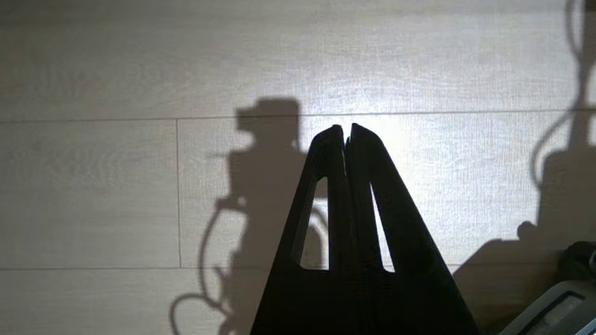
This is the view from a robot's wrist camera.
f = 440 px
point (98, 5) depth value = 57.9 centimeters.
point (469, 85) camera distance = 55.9 centimeters.
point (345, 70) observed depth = 56.7 centimeters.
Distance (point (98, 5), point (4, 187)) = 27.2 centimeters.
